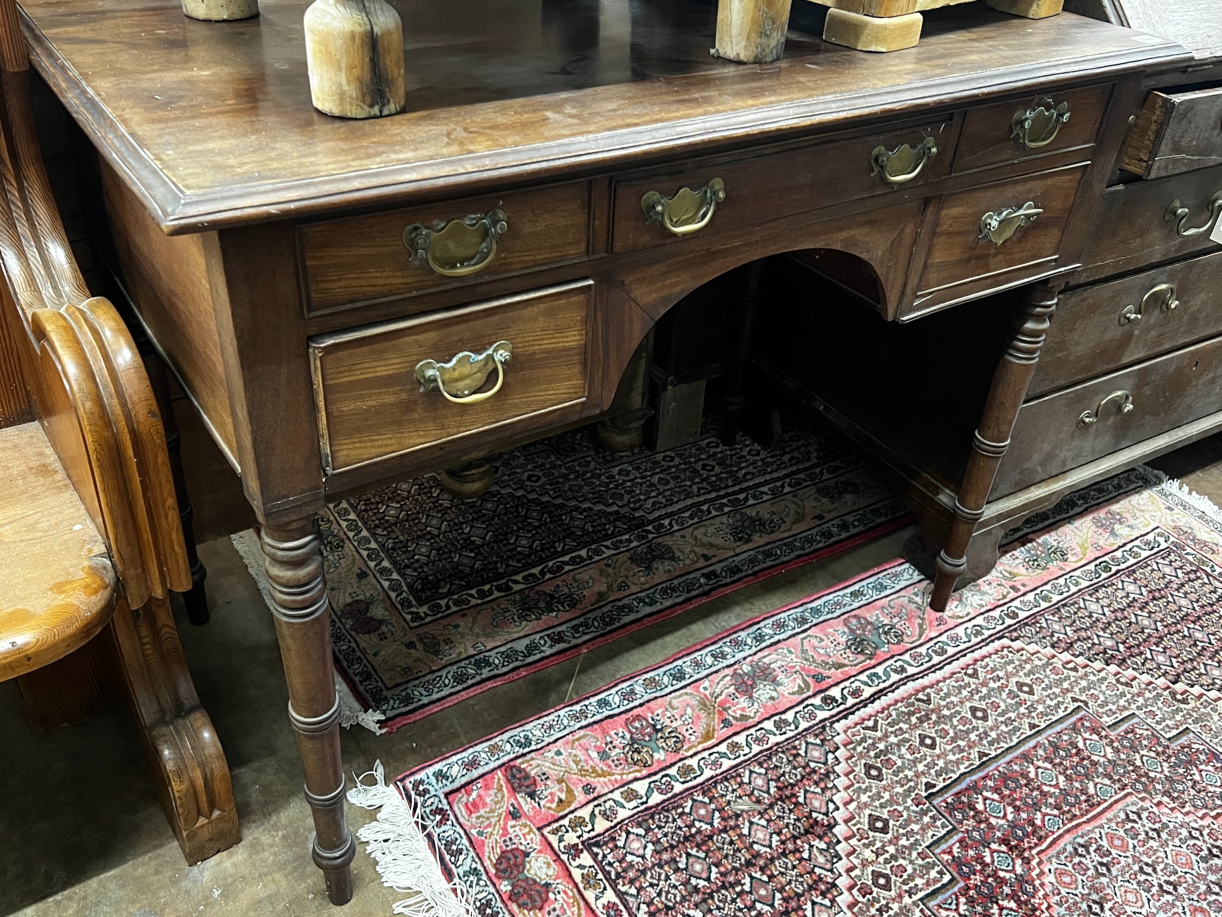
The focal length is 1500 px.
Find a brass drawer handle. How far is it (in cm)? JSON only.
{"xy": [457, 243], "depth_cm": 147.6}
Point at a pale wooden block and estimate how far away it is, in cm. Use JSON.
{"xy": [872, 31], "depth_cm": 179.7}
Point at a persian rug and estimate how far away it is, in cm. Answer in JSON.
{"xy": [571, 555], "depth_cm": 241.9}
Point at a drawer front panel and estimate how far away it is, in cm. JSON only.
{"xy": [779, 186], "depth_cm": 165.9}
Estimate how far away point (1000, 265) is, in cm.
193.0
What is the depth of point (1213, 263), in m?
2.292
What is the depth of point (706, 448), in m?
2.756
